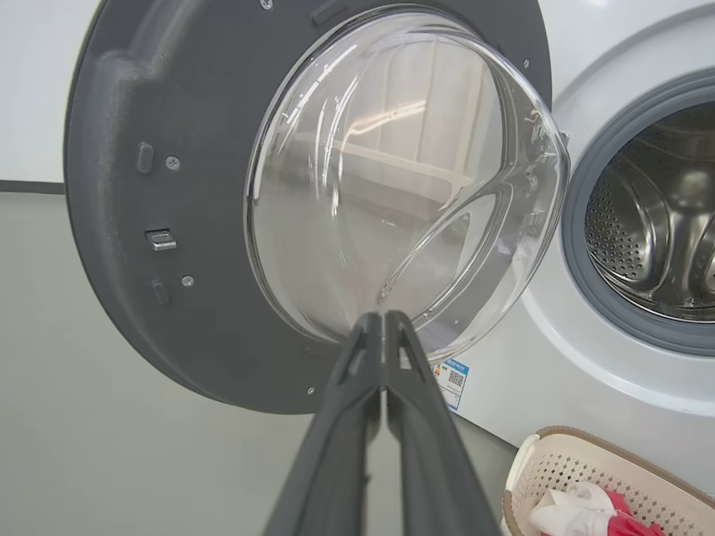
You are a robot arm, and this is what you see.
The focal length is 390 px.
the surface at [66, 416] depth ... 63.4 centimetres
depth to the surface at [64, 372] ... 70.6 centimetres
the surface at [593, 533] depth ... 46.9 centimetres
deeper object, the surface at [671, 424] vs the surface at [96, 375] ... the surface at [96, 375]
the surface at [597, 106] distance from lens ... 46.9 centimetres
est. distance the surface at [593, 533] to the surface at [671, 424] ... 19.1 centimetres
the surface at [96, 375] / the surface at [64, 372] distance ... 5.2 centimetres
